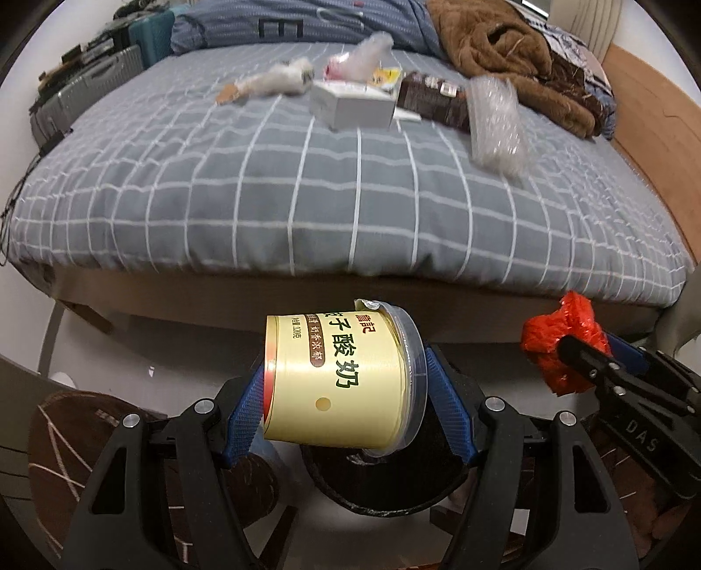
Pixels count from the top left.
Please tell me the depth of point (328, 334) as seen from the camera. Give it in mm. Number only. 115
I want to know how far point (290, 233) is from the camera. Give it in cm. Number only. 20.1
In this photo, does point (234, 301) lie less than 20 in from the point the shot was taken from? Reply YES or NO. YES.
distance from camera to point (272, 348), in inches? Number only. 4.2
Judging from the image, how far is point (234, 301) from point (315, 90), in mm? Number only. 269
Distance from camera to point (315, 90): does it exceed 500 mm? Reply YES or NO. NO.
